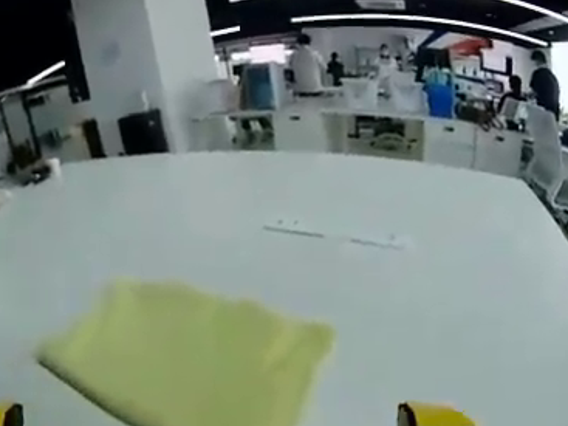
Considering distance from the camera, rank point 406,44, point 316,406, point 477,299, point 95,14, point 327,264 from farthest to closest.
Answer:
1. point 406,44
2. point 95,14
3. point 327,264
4. point 477,299
5. point 316,406

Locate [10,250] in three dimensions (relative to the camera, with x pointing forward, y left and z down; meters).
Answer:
(0.674, 0.749, 0.077)

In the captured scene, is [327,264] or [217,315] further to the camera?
[327,264]

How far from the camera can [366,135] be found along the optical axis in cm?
491.9

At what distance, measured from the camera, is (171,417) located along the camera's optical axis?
0.277 metres

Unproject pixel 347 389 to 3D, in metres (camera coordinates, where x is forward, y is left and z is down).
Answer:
(0.314, -0.077, 0.184)

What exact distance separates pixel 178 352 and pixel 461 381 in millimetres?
350

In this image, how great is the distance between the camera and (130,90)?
9.222 ft

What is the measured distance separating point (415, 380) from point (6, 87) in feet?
22.478

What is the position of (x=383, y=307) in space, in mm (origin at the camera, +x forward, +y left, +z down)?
(433, -143, 125)

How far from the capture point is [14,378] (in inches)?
11.61

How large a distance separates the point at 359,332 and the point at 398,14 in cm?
702.8

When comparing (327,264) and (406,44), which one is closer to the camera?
(327,264)

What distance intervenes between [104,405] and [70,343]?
135mm

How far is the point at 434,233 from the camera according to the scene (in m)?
0.623

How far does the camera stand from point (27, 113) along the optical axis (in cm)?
467.3

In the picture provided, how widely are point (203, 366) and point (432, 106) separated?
8.119 feet

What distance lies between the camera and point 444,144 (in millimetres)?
2150

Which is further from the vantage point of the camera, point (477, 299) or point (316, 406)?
point (477, 299)

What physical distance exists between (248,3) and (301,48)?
2378 millimetres

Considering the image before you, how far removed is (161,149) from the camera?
2850 millimetres

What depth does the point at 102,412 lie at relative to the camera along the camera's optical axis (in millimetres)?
273

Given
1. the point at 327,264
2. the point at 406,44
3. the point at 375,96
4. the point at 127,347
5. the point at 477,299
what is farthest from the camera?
the point at 406,44
